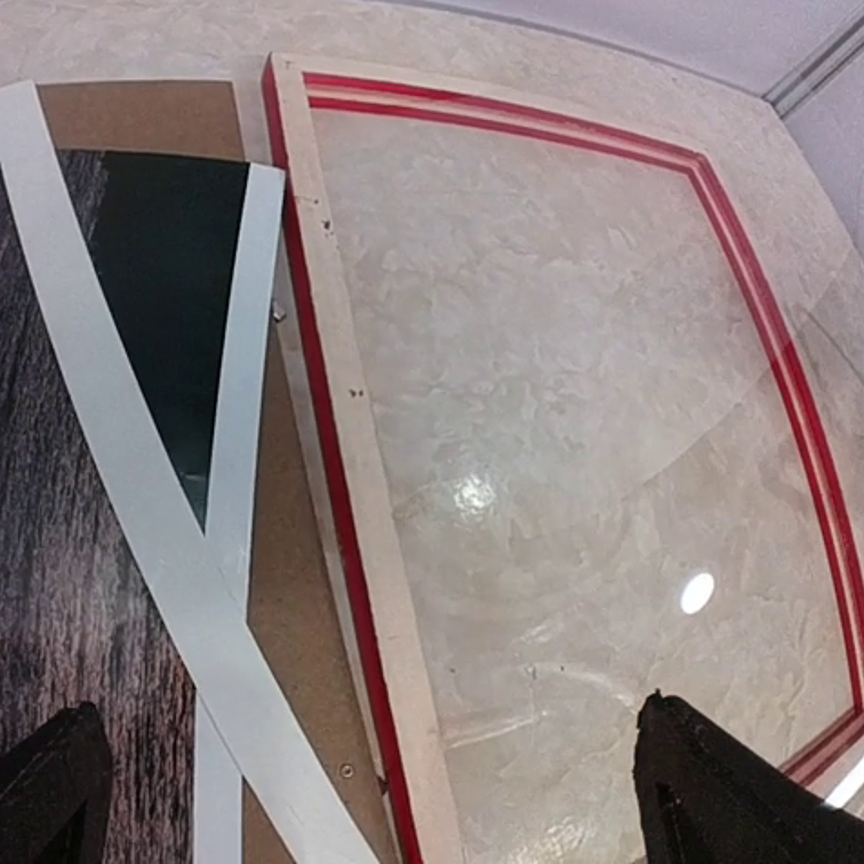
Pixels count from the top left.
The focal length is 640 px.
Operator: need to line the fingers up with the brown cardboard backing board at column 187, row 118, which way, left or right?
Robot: left
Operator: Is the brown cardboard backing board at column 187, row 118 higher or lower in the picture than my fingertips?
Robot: higher
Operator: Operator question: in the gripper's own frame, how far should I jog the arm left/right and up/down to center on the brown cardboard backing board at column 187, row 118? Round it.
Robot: left: 3 in; up: 4 in
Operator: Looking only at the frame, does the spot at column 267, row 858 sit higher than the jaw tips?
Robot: no
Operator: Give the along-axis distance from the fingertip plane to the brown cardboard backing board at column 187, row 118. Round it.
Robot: approximately 10 in
